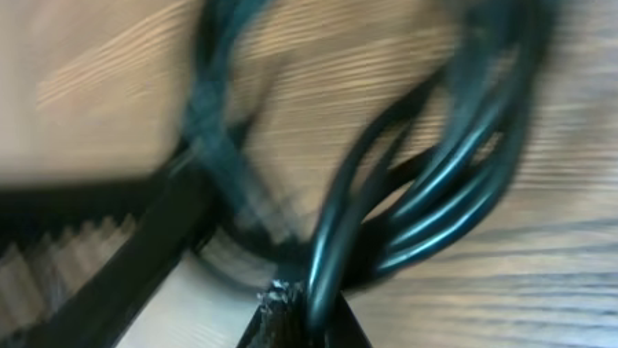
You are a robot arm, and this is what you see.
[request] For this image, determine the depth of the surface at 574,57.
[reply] Approx. 17 cm
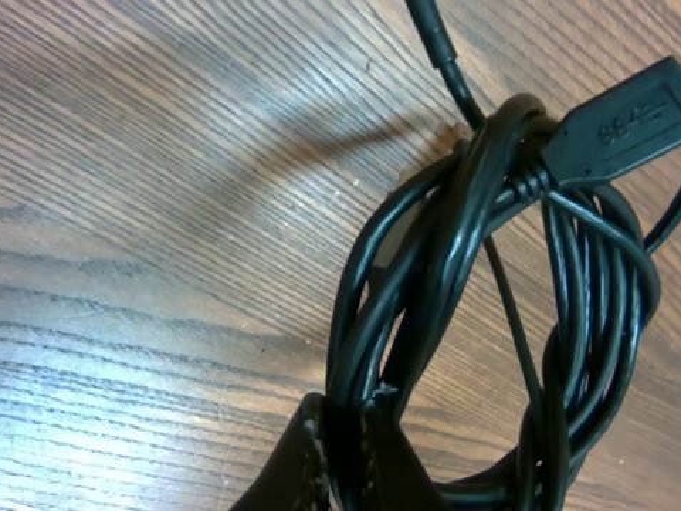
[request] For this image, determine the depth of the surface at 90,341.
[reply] Approx. 20 cm
